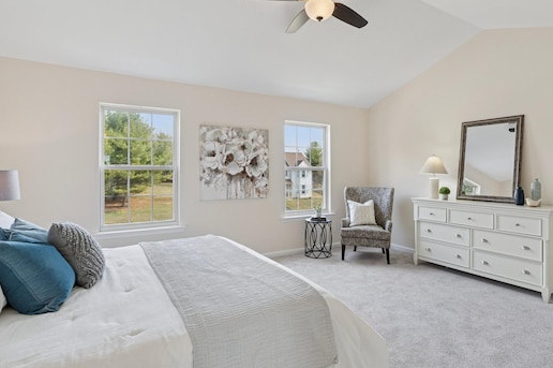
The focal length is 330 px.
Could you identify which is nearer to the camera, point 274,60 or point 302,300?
point 302,300

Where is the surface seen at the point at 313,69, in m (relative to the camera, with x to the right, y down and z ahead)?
(0.49, -1.49, 4.14)

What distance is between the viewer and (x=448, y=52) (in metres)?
4.20

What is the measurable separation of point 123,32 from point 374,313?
345cm

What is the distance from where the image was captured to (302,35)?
11.5 feet

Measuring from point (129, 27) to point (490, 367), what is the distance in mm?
3914

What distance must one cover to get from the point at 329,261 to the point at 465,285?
66.1 inches

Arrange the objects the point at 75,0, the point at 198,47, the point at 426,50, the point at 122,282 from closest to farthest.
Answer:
1. the point at 122,282
2. the point at 75,0
3. the point at 198,47
4. the point at 426,50

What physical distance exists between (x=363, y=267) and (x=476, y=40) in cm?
325

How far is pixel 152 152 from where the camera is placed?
13.3 ft

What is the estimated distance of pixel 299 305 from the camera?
5.32 ft

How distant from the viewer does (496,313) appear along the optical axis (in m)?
2.81

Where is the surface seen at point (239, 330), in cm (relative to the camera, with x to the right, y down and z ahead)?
(-15, 62, 144)

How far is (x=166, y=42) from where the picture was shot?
331cm

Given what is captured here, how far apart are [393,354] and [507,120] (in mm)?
3069

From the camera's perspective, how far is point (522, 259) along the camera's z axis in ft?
10.6

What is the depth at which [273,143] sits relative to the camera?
471 centimetres

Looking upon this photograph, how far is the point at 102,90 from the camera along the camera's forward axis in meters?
3.68

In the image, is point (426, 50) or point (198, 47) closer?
point (198, 47)

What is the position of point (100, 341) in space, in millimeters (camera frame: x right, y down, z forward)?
(-654, 587, 1301)

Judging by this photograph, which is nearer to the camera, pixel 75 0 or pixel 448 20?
pixel 75 0

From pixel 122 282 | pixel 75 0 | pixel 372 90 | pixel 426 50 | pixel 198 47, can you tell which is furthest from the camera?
pixel 372 90

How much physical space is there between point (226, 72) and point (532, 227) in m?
3.74
